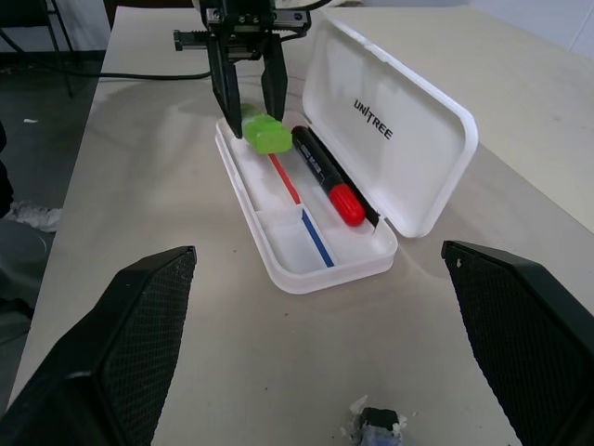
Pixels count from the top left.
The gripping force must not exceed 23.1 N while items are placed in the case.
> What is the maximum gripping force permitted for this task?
23.1 N
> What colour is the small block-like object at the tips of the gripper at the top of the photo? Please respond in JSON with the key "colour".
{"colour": "green"}
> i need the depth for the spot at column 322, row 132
32.4 cm
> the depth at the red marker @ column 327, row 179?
28.2 cm
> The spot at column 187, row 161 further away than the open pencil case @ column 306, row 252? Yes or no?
yes
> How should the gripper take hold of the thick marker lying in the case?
Gently, around its barrel.
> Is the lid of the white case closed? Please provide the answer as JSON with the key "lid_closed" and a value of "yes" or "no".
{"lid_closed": "no"}
